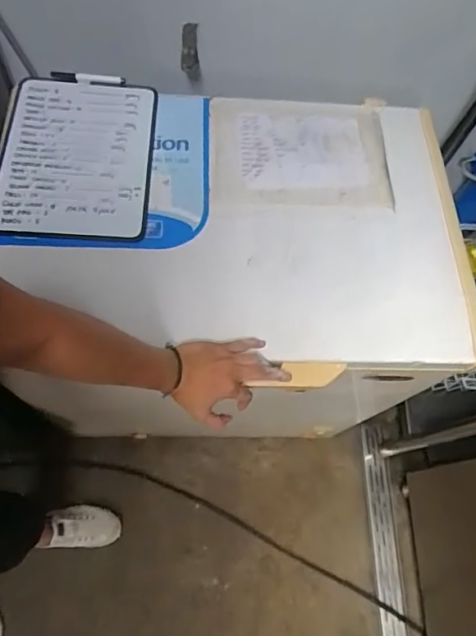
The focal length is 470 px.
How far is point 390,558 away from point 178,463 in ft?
1.997

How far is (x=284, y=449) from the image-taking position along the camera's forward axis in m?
1.314

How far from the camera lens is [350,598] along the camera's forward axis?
1200 mm

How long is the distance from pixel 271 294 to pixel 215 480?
2.530ft

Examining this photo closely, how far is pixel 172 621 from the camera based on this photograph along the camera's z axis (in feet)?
3.953

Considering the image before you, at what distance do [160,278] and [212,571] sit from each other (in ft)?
2.879

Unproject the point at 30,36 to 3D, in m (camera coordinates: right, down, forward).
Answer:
(-0.459, -0.622, 1.007)

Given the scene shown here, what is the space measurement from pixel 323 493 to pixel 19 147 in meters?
1.088

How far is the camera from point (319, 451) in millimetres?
1301

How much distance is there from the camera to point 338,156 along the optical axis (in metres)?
0.796

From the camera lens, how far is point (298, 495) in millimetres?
1294

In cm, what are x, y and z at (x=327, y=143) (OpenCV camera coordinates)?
(15.0, -29.6, 80.3)

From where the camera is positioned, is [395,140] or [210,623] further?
[210,623]

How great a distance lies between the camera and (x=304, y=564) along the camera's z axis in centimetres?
123.7

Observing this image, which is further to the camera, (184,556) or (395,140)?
(184,556)

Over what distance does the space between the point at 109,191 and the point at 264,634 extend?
1.106 meters

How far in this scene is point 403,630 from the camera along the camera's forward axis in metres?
1.203

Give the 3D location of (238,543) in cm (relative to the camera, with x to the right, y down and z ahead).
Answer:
(-0.1, 57.8, 123.0)

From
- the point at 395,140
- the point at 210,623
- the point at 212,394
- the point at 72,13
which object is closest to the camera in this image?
the point at 212,394

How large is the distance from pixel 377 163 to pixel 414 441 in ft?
2.116

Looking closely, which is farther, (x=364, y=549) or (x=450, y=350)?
(x=364, y=549)

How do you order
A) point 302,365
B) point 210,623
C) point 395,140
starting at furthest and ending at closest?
point 210,623 > point 395,140 > point 302,365

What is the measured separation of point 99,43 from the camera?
0.983 m
